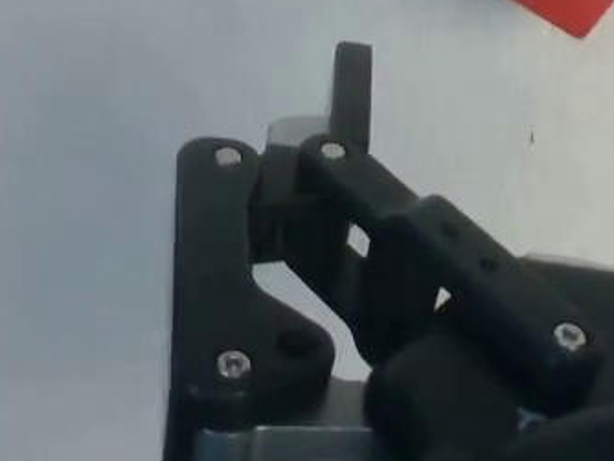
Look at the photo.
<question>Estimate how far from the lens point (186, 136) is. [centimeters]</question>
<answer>41.6 centimeters</answer>
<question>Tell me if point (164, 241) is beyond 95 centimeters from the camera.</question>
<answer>No</answer>
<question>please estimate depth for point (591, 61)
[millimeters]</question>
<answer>390 millimeters</answer>
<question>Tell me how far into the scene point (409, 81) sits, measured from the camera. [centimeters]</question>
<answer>39.8 centimeters</answer>
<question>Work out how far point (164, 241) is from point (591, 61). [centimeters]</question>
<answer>17.8 centimeters</answer>
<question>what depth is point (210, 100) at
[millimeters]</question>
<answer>407 millimeters</answer>
